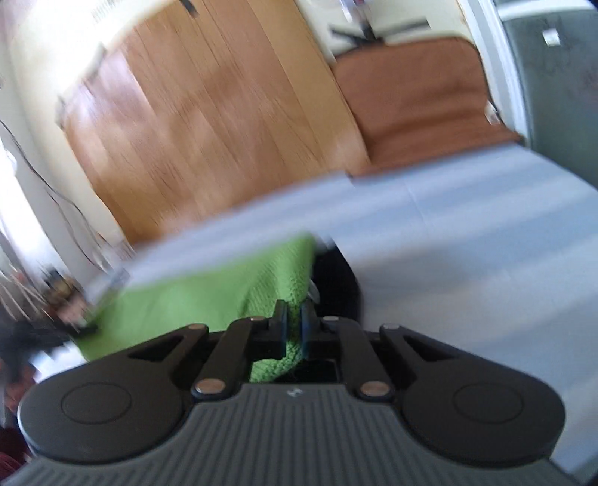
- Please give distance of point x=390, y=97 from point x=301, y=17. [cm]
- distance from point x=390, y=97 to point x=301, y=17 is roughly 21.9 cm
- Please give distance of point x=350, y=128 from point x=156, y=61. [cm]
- distance from point x=350, y=128 to point x=156, y=61 is roughly 43.3 cm
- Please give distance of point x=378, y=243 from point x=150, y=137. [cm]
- distance from point x=378, y=243 to point x=150, y=137 is roughly 53.8 cm
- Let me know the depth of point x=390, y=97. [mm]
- The distance from the camera to point x=390, y=97 is 433 mm.
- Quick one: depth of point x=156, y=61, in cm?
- The depth of point x=156, y=61 is 43.1 cm.
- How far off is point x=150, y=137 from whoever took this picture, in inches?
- The camera sees point x=150, y=137 at a depth of 20.7 in.
